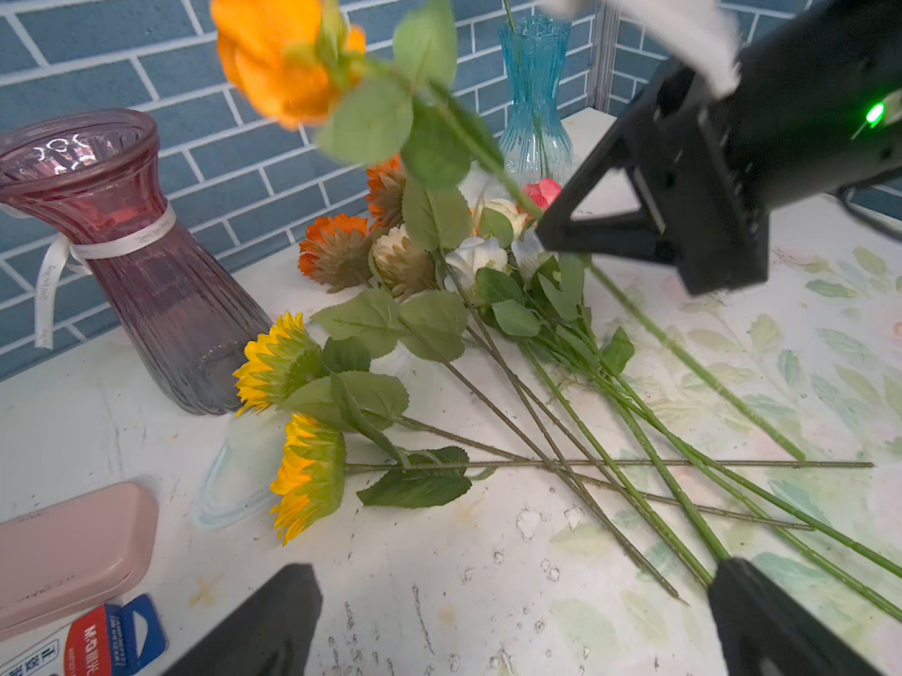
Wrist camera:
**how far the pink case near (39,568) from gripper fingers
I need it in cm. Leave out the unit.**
37.0

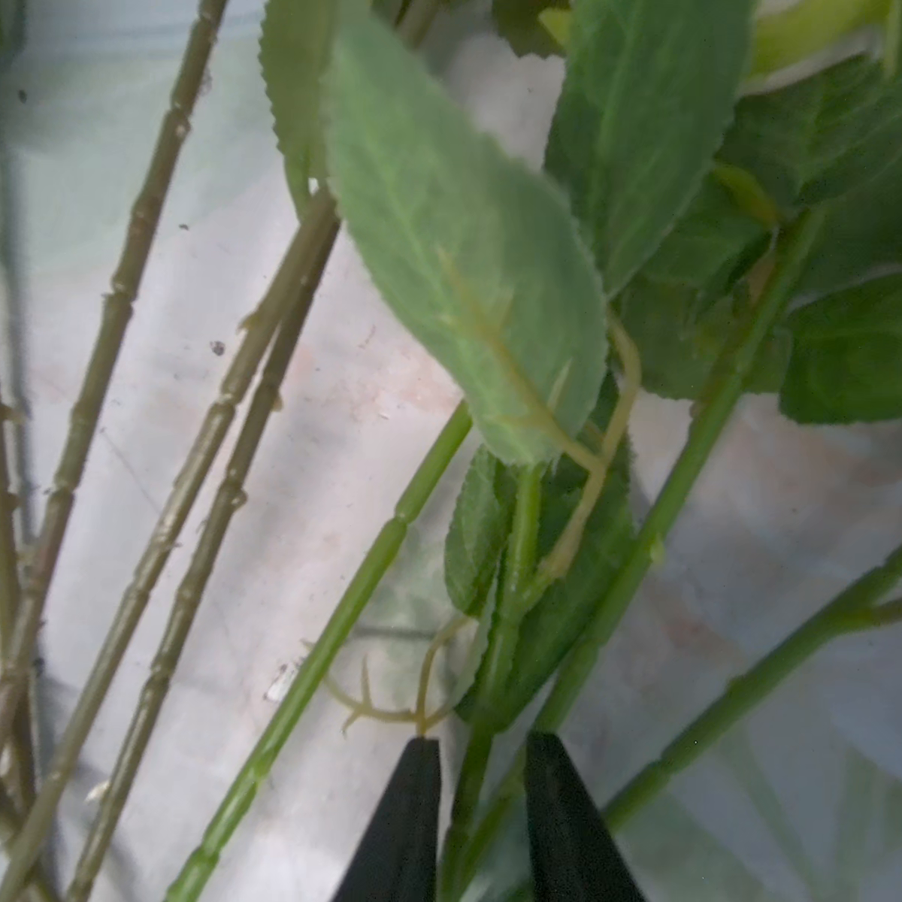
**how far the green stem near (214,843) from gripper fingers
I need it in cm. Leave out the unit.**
5.6

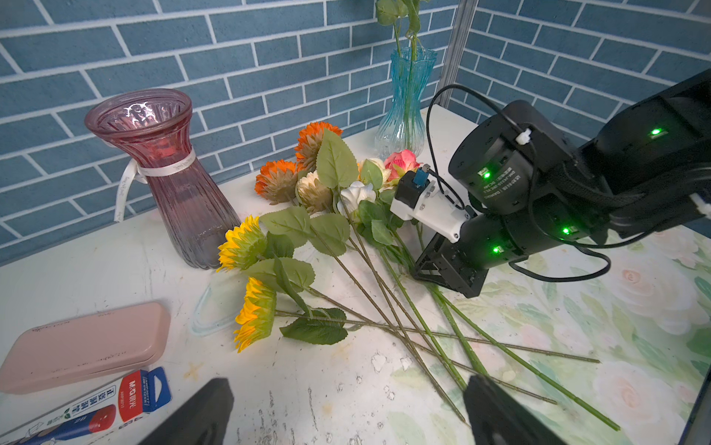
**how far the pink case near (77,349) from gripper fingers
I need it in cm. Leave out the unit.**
38.2

